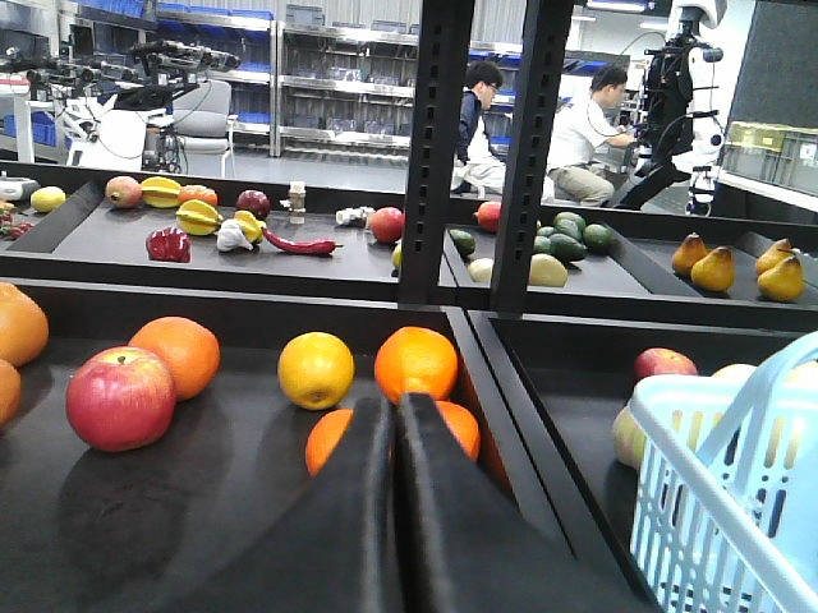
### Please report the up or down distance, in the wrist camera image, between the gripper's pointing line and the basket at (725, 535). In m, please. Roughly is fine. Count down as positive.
+0.18

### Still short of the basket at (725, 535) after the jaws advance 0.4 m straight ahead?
nope

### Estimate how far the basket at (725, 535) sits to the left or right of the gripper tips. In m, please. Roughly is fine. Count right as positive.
+0.18

